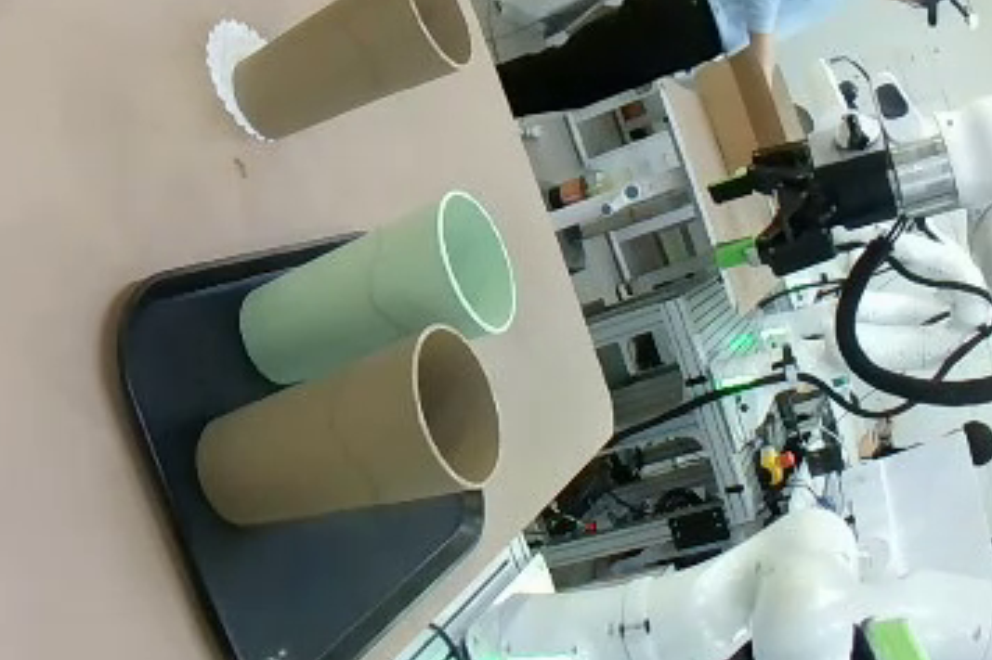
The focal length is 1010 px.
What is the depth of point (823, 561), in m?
0.97
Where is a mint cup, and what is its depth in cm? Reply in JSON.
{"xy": [436, 265], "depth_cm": 55.3}
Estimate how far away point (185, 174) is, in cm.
61.6
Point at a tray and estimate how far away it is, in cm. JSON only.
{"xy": [305, 594], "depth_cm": 61.3}
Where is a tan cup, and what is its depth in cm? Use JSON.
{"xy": [391, 427], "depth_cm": 48.8}
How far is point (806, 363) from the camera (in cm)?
289.8
